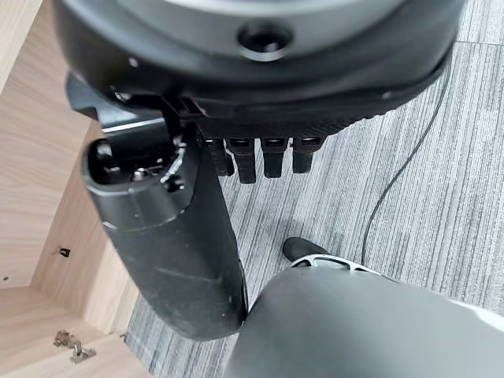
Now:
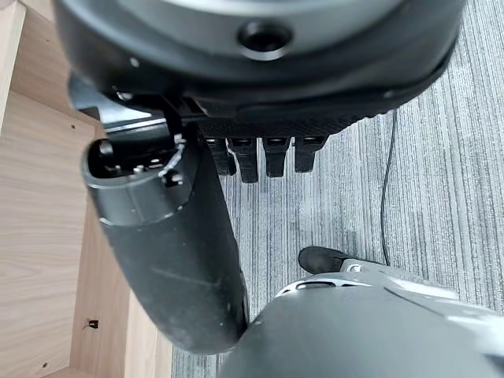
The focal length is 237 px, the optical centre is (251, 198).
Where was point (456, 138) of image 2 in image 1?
[463, 176]
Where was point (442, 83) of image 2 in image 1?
[468, 120]
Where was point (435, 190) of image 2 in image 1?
[428, 219]
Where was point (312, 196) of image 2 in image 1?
[313, 191]
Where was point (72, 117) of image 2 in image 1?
hidden
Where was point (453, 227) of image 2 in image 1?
[433, 256]
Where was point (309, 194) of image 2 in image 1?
[311, 189]
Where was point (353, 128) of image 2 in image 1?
[372, 138]
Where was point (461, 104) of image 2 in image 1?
[479, 146]
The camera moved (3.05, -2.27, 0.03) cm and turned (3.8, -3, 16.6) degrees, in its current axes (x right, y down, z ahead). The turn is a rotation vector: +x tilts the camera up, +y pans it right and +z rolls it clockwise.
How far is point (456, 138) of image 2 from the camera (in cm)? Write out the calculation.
Match in image 1: (463, 176)
Lens distortion: small
Without the rotation = (463, 176) rotated by (-3.8, 3, -16.6) degrees = (470, 127)
Disparity in x = 470 − 456 = 14 px
Pixels from centre = 470 − 251 = 219 px
Depth = (focal length × move right − pixels from centre × move ahead) / disparity = (237 × 3.05 − 219 × 0.03) / 14 = (722.85 − 6.57) / 14 = 716.28 / 14 = 51.2 cm
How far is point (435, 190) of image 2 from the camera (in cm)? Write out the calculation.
Match in image 1: (428, 219)
Lens distortion: small
Without the rotation = (428, 219) rotated by (-3.8, 3, -16.6) degrees = (449, 180)
Disparity in x = 449 − 435 = 14 px
Pixels from centre = 449 − 251 = 198 px
Depth = (focal length × move right − pixels from centre × move ahead) / disparity = (237 × 3.05 − 198 × 0.03) / 14 = (722.85 − 5.94) / 14 = 716.91 / 14 = 51.2 cm
